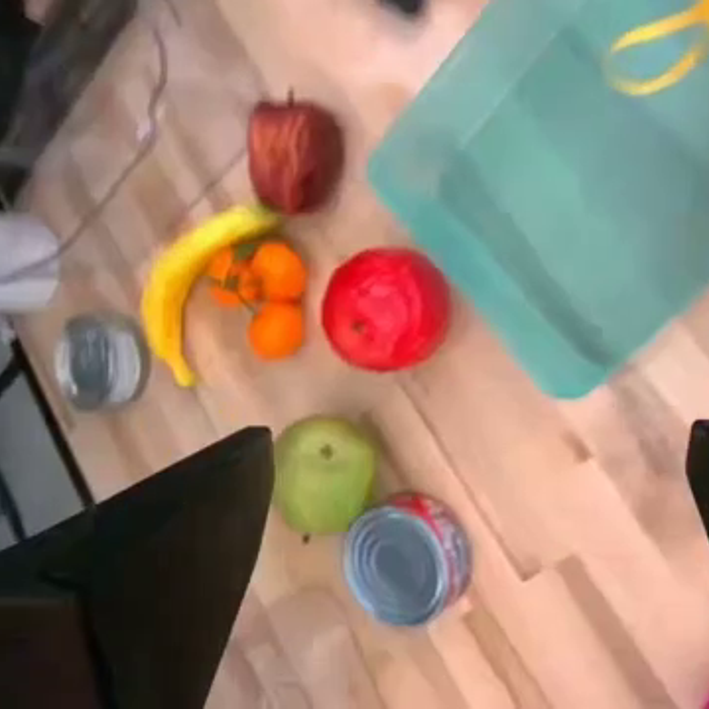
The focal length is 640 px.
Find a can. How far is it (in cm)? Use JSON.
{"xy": [406, 548], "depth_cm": 42.1}
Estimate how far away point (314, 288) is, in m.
0.480
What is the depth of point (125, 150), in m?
0.568
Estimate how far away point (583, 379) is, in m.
0.383
